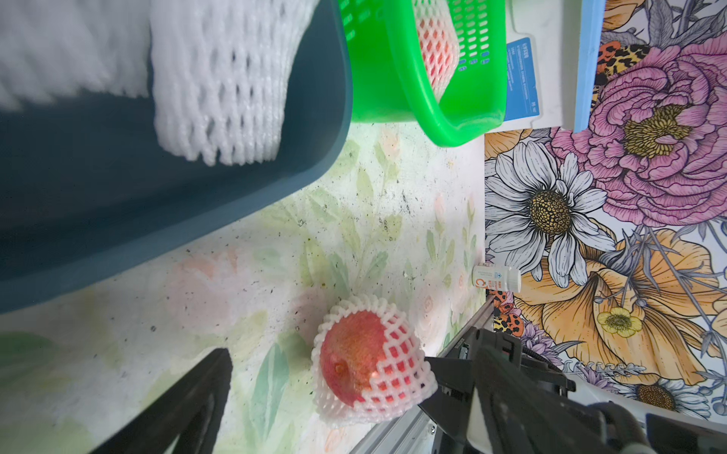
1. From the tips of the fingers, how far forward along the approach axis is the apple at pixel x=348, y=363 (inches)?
Estimated 1.7 in.
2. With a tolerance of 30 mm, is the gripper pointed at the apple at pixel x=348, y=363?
No.
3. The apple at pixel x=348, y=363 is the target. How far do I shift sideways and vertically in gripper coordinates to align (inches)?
It's 0.2 in left and 2.3 in down in the gripper's frame.
